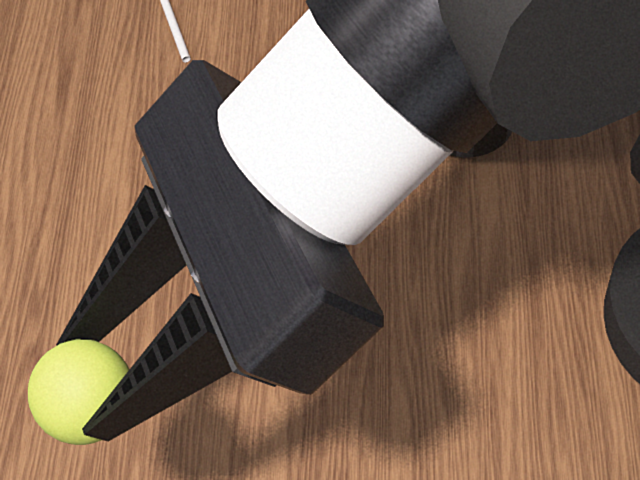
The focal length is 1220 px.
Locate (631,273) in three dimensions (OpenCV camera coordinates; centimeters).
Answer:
(18.2, 2.0, 71.1)

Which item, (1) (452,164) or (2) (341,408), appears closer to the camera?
(2) (341,408)

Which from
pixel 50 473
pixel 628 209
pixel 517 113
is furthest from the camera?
pixel 628 209

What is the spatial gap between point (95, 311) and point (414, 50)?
6.76 inches

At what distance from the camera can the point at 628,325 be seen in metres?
0.693

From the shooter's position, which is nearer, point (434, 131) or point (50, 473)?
point (434, 131)

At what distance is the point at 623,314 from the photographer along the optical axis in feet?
2.287

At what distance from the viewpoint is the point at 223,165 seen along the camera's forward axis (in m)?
0.421

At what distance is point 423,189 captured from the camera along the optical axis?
0.793 meters

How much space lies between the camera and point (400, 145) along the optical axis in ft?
1.269

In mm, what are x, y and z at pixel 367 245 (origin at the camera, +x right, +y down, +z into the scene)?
(30, 3, 772)

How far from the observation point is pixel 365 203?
398 millimetres

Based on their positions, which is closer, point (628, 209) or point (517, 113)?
point (517, 113)

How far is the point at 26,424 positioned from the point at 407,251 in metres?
0.255

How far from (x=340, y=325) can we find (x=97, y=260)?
0.418 m

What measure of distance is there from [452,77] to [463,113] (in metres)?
0.015

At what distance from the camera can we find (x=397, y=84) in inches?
14.68

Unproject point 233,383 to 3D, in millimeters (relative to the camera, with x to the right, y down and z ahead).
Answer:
(-52, 85, 725)

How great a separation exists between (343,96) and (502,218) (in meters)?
0.413

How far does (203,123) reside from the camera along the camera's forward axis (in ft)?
1.432

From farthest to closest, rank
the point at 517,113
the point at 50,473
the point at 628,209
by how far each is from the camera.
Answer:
the point at 628,209 > the point at 50,473 > the point at 517,113

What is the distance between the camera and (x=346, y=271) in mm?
401

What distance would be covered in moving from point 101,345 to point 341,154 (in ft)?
0.440
